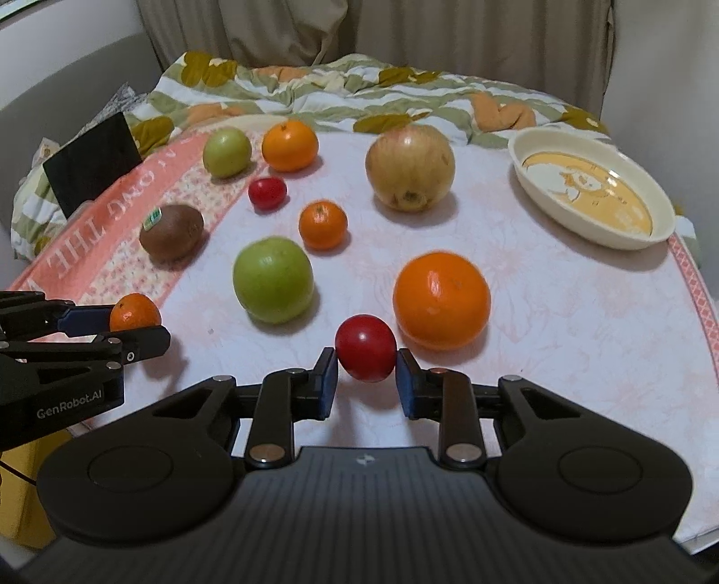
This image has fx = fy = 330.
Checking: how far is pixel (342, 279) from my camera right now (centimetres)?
approximately 23.6 cm
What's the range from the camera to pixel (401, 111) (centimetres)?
approximately 84.6 cm
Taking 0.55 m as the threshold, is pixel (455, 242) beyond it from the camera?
no
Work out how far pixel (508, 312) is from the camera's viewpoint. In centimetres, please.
approximately 21.2 cm
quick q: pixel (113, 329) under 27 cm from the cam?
yes
